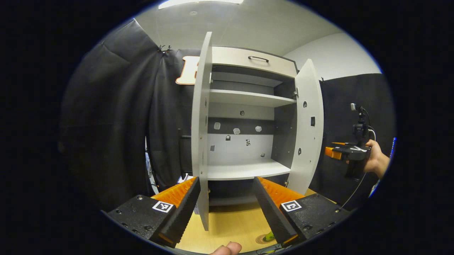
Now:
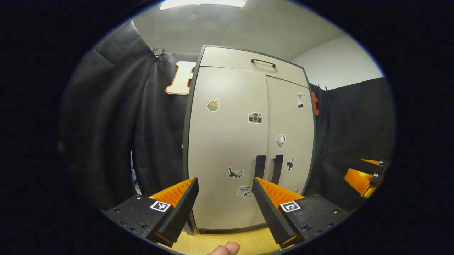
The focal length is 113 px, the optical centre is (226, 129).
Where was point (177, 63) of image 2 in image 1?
[184, 57]
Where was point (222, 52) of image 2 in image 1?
[225, 51]
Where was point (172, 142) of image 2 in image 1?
[183, 126]
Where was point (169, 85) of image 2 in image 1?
[178, 77]
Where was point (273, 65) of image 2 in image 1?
[267, 60]
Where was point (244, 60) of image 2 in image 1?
[242, 57]
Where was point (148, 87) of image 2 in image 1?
[158, 79]
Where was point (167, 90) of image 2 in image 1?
[177, 81]
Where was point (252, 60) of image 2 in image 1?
[248, 57]
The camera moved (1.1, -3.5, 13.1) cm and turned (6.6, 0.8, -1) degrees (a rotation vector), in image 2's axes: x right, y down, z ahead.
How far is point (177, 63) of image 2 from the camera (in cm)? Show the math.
Same point in image 1: (184, 57)
Lens distortion: too large to triangulate
Estimated depth ≈ 62.9 cm
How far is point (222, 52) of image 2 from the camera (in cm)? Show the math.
Same point in image 1: (225, 51)
Lens distortion: too large to triangulate
Estimated depth ≈ 35.9 cm
